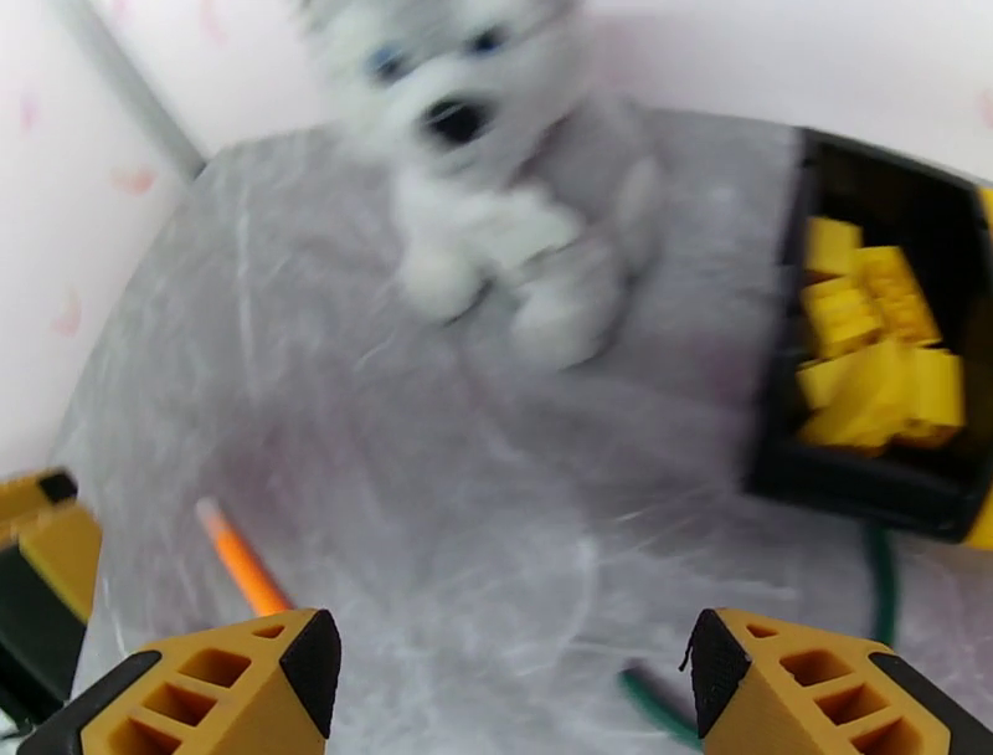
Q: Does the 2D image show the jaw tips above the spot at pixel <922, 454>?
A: no
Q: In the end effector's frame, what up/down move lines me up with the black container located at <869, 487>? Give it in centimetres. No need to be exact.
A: 3 cm down
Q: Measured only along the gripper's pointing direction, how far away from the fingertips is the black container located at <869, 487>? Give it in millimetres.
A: ~74 mm
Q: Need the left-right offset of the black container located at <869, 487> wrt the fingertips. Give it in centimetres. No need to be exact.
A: 14 cm right
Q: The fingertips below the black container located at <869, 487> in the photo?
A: yes
